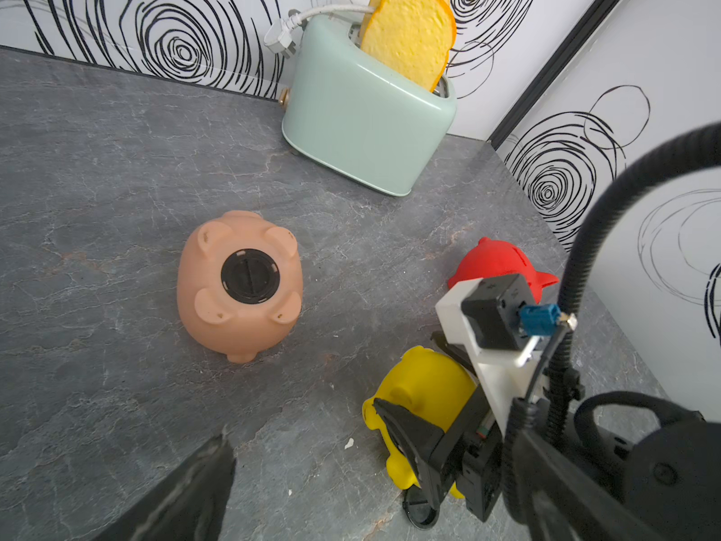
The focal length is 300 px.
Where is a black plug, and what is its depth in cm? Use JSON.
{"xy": [249, 276], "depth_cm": 24.2}
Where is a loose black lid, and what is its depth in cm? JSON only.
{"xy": [419, 510], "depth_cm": 29.0}
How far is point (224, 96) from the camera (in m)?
0.480
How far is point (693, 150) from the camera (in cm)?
8.3
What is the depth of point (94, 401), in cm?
23.6
